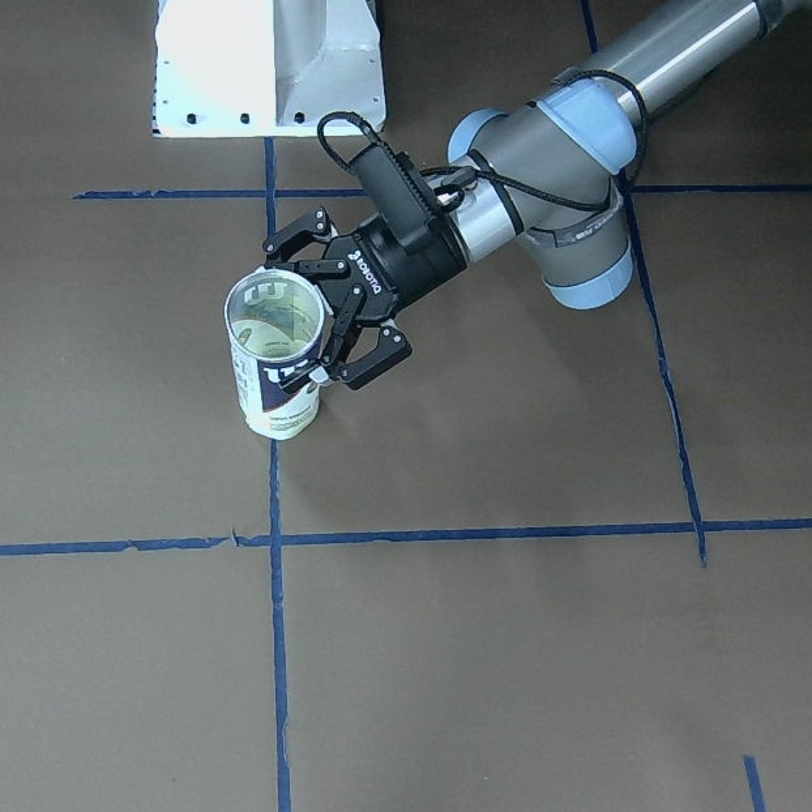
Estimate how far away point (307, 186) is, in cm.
100.7
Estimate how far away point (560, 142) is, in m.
0.66
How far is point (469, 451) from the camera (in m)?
0.88
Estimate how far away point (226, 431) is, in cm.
87.7
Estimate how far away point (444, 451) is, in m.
0.88
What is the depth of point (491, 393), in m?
0.91
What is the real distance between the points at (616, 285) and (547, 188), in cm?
14.7
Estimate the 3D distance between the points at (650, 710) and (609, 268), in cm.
38.3
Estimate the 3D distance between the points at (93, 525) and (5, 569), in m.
0.09
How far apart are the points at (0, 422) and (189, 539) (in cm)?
22.4
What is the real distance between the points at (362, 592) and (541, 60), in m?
0.69
